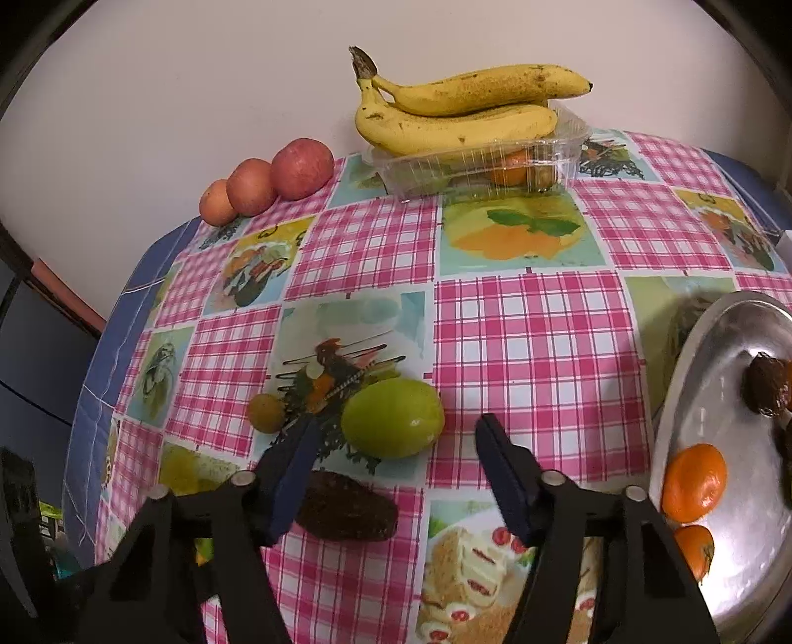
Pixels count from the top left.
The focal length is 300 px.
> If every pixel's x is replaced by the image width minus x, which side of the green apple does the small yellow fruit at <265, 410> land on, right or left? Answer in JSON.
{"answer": "right"}
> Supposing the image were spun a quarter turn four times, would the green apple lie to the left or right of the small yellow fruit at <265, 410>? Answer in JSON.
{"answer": "right"}
